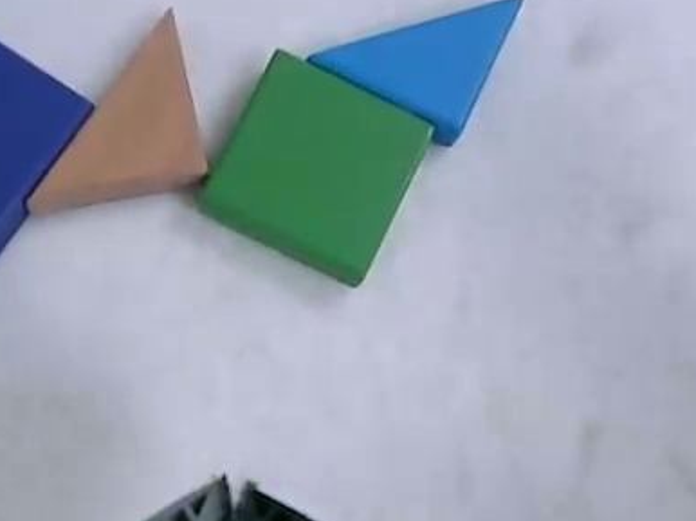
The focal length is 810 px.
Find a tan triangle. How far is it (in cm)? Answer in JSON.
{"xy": [132, 128], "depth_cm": 16.5}
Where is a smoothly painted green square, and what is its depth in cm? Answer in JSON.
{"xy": [318, 163], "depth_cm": 16.6}
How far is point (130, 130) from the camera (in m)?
0.165
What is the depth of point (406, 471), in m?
0.164
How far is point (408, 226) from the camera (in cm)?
17.1
